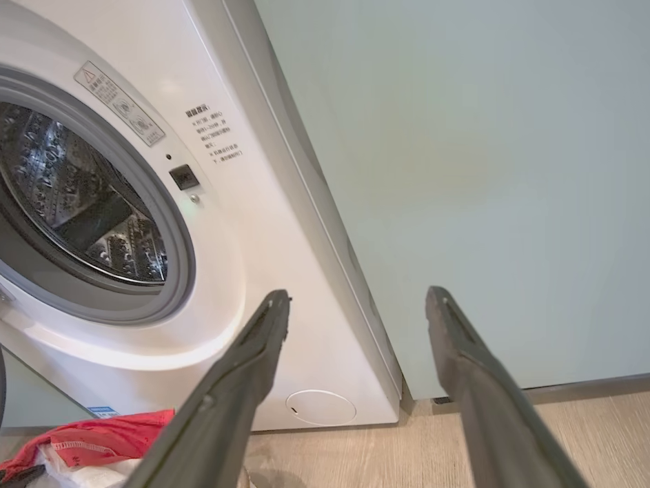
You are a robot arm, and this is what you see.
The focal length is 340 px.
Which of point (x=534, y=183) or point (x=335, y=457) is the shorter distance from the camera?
Point (x=534, y=183) is nearer.
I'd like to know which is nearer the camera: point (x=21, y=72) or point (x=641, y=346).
Point (x=21, y=72) sits closer.
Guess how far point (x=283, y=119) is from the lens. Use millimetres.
287 millimetres, roughly.
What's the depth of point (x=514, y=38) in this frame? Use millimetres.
It's about 218 millimetres away.
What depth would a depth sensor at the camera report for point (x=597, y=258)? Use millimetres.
It's about 305 millimetres away.
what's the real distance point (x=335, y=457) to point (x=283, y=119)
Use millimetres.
527 millimetres or so.
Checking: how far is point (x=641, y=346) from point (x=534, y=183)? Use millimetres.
Close to 283 millimetres.
